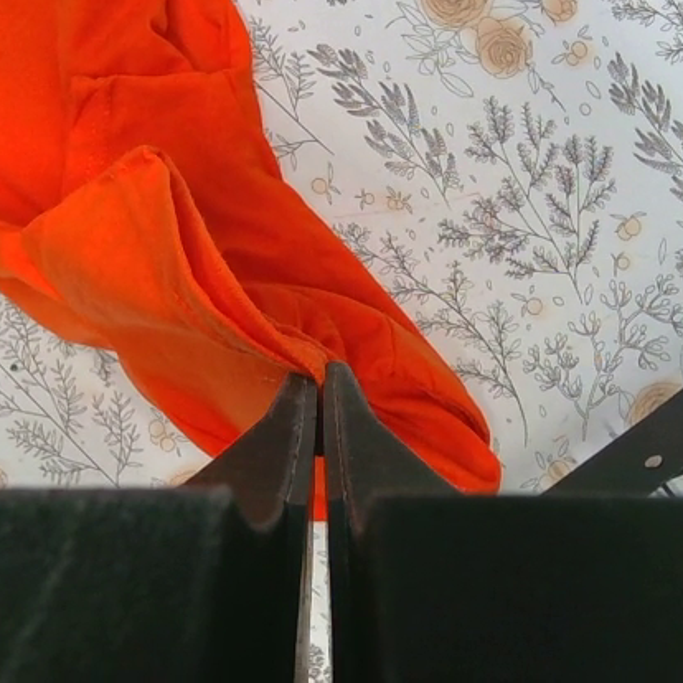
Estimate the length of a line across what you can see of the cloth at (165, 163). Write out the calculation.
True size ≈ 18.5 cm
Edge pixels: (59, 333), (245, 36)
Size in the image = √((245 - 59)² + (333 - 36)²) = 350 px
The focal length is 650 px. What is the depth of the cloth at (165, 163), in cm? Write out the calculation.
Depth = focal length × true size / size in the image = 650 × 18.5 / 350 = 34.4 cm
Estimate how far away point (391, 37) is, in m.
0.347
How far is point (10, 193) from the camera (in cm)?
34.3
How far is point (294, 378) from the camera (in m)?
0.130
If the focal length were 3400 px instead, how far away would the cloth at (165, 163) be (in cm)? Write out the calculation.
Depth = focal length × true size / size in the image = 3400 × 18.5 / 350 = 179.7 cm
